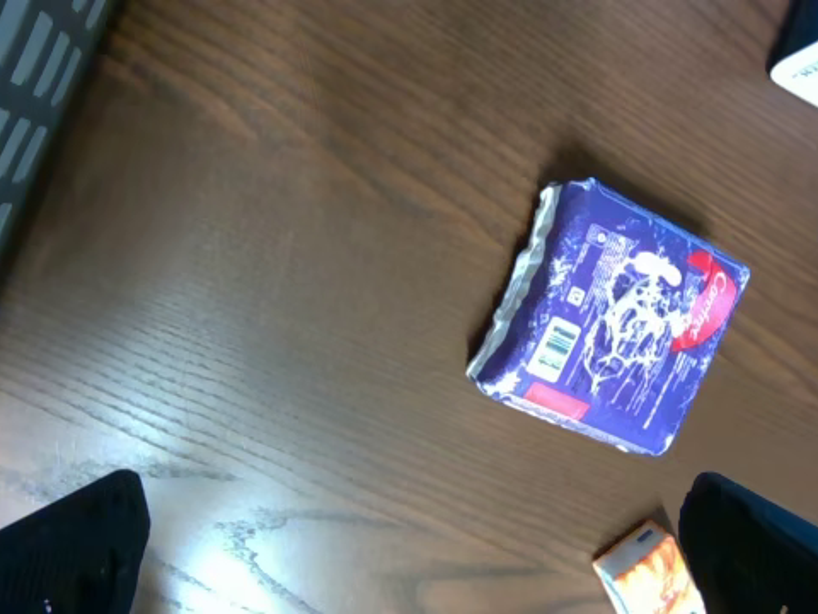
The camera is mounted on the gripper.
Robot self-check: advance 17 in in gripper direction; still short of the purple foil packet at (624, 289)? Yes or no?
No

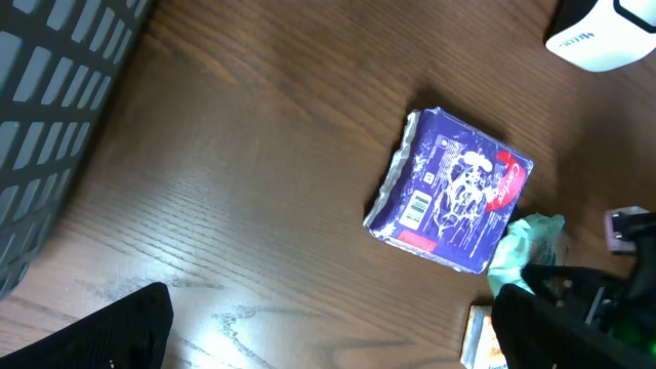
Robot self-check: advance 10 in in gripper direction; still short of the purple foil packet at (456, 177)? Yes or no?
No

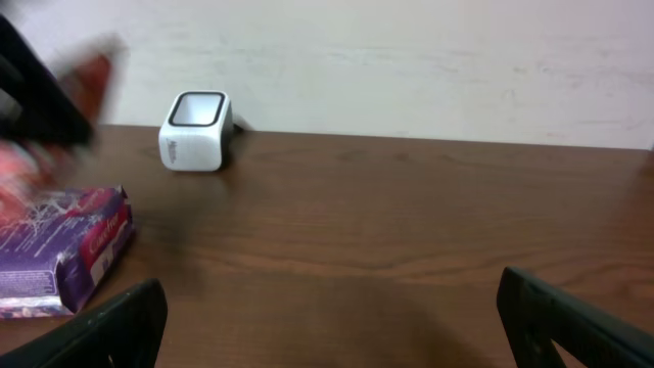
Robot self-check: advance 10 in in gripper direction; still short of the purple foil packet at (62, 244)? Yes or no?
No

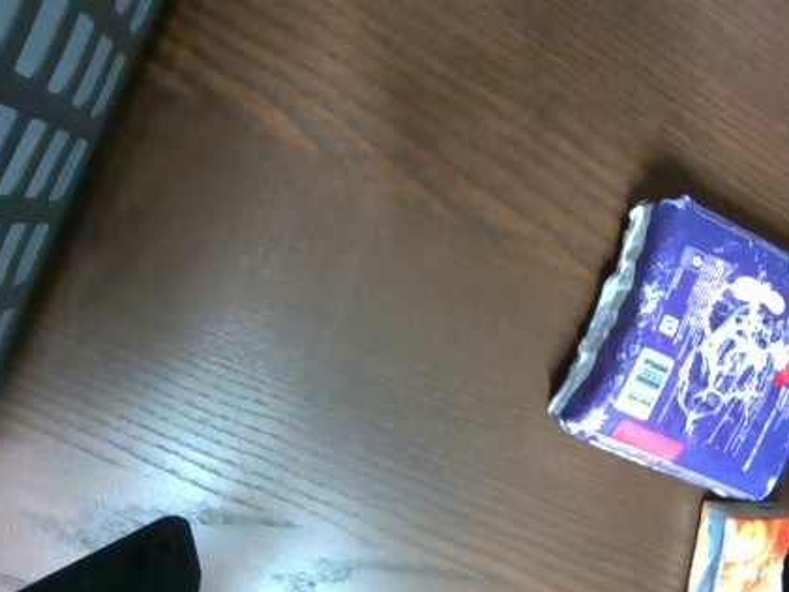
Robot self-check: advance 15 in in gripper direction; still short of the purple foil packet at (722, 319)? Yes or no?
No

